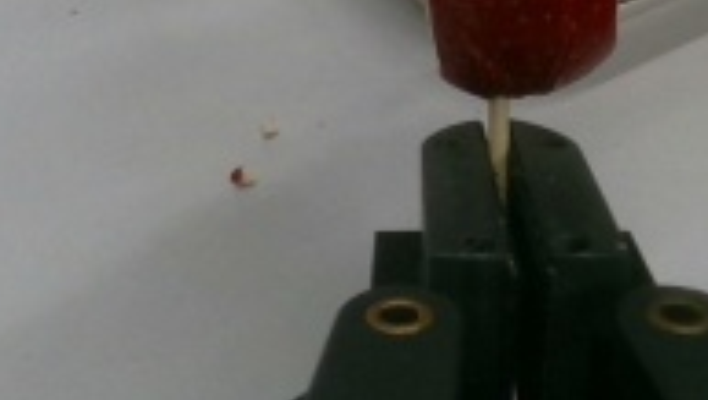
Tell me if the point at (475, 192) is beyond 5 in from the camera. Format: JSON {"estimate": false}
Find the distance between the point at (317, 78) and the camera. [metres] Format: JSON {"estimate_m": 0.152}
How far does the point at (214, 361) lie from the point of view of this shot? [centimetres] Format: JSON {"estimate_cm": 12.3}
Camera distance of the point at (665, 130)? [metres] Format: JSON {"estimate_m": 0.155}
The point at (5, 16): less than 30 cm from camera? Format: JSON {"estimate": true}
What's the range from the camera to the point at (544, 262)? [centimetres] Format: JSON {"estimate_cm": 7.4}
